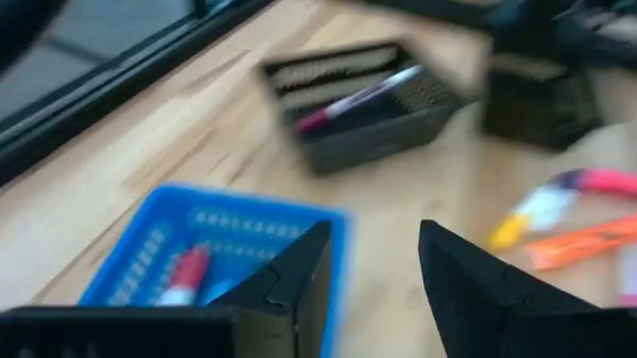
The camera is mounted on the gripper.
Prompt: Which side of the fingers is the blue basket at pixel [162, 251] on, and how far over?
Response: left 4.5 inches

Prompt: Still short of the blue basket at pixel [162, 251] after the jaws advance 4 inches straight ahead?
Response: no

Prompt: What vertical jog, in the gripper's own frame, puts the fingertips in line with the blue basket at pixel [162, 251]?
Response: down 2.0 inches

